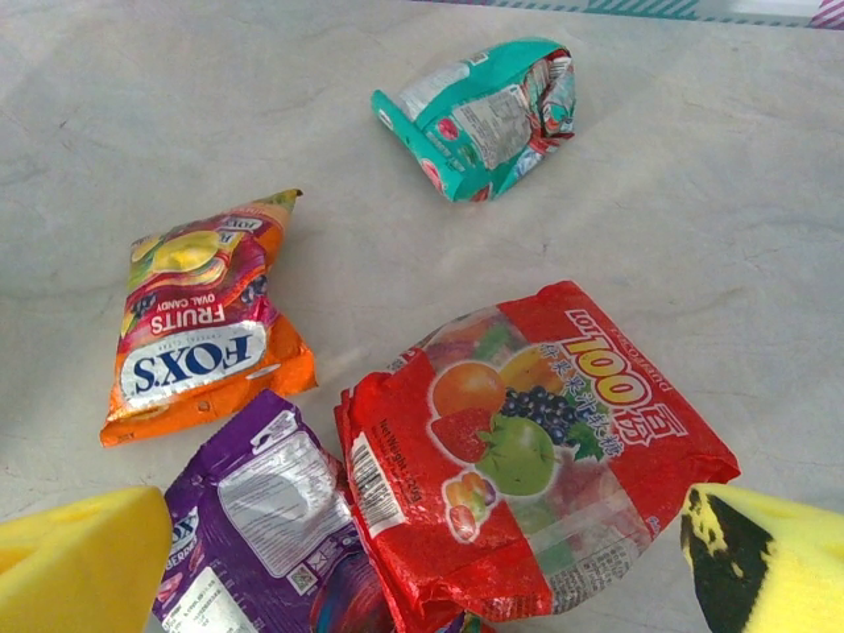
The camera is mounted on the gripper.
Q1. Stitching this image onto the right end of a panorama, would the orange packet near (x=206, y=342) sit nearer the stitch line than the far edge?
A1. Yes.

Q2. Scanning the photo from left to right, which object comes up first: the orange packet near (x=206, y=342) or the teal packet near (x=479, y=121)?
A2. The orange packet.

